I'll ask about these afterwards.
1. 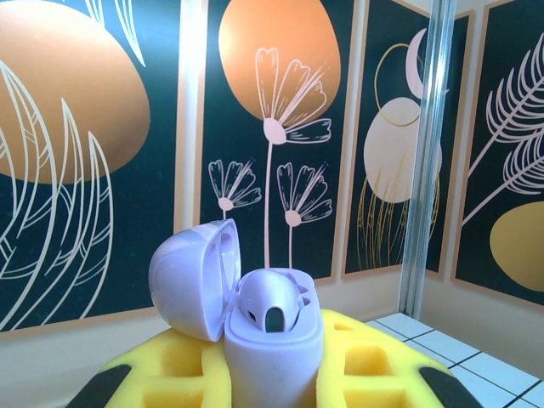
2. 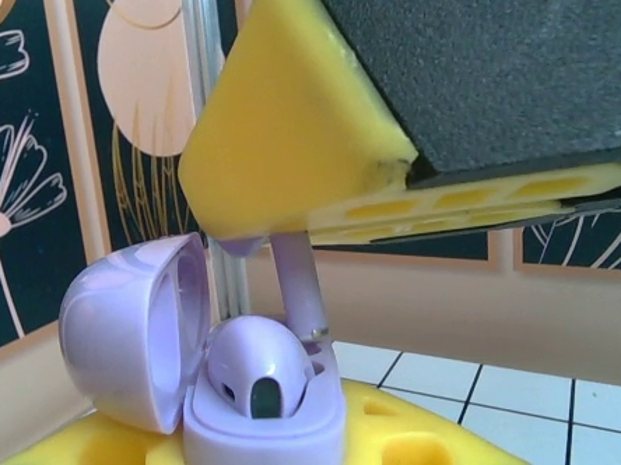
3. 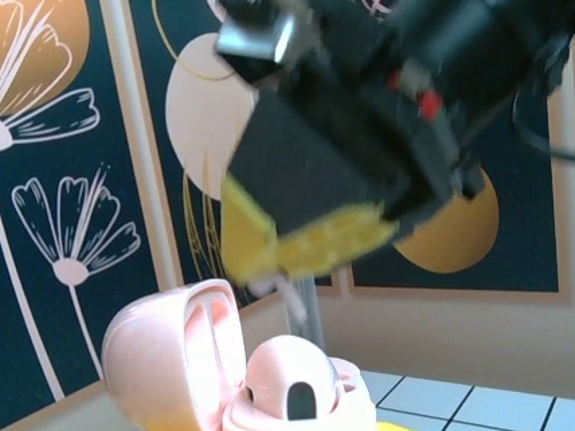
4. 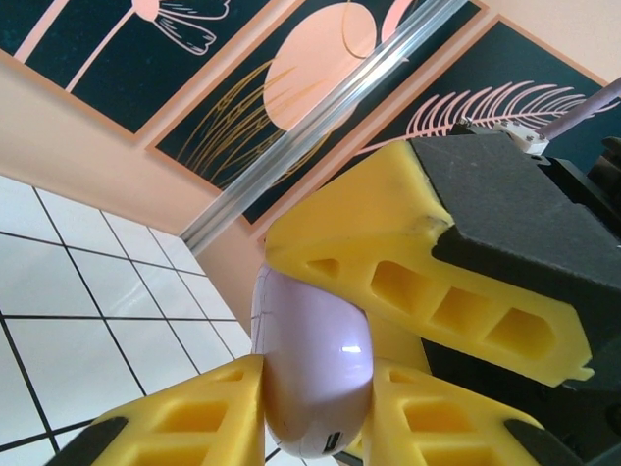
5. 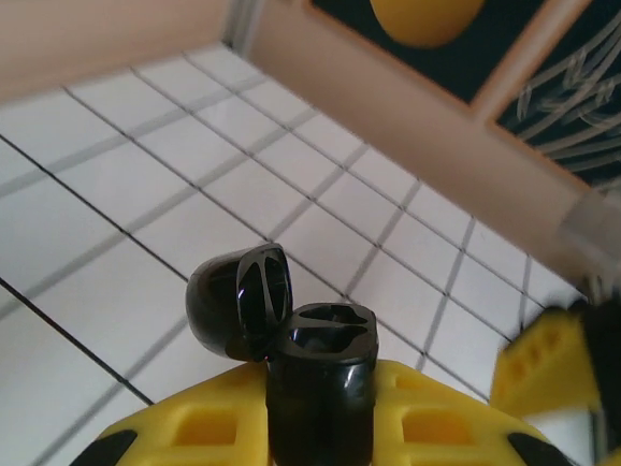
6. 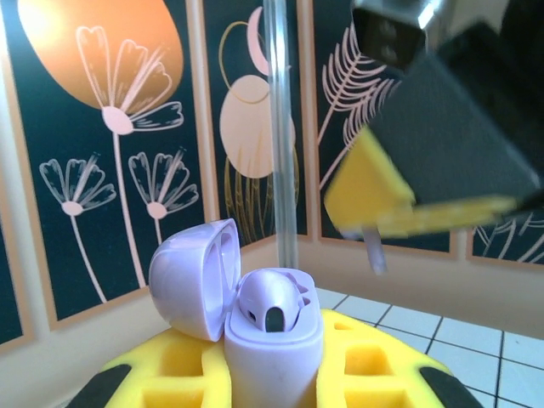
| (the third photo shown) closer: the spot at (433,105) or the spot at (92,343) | The spot at (433,105). |
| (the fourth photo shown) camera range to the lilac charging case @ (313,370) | 7.4 centimetres. |
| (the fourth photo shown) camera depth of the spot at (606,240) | 6.8 centimetres. |
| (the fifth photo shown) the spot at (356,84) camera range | 70.7 centimetres. |
